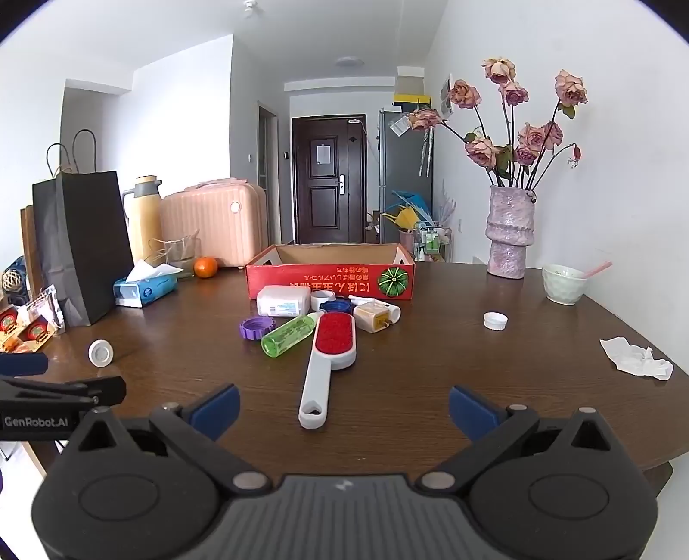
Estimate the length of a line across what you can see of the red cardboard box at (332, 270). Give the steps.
True size ~ 32.3 cm
Edge pixels: (246, 270), (414, 271)
Size in the image = sqrt((414 - 246)**2 + (271 - 270)**2) = 168 px
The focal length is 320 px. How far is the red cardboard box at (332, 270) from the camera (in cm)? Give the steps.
Distance = focal length * true size / size in the image = 320 * 32.3 / 168 = 61.5 cm
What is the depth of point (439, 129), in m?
2.525
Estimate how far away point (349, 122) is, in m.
4.375
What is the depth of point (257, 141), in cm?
335.7
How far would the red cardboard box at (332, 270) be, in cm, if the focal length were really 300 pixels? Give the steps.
Distance = focal length * true size / size in the image = 300 * 32.3 / 168 = 57.7 cm
